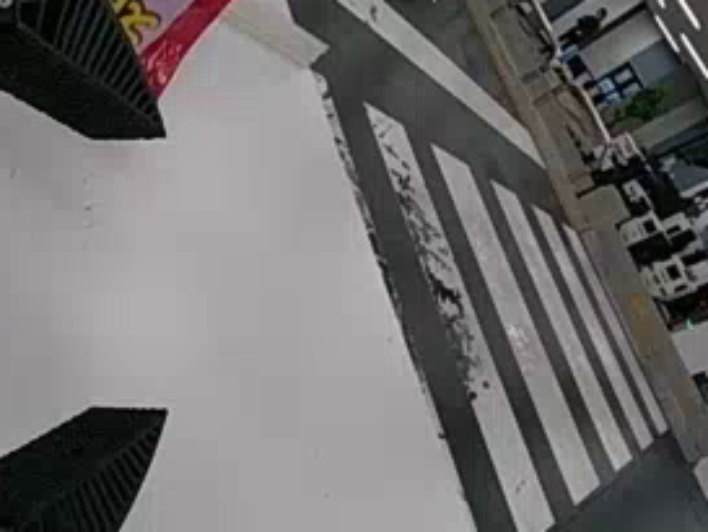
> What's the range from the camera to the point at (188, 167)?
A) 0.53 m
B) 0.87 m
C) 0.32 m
A)
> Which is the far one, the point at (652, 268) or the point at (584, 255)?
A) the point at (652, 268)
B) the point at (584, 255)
A)
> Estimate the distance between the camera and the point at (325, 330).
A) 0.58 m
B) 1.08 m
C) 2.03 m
A)
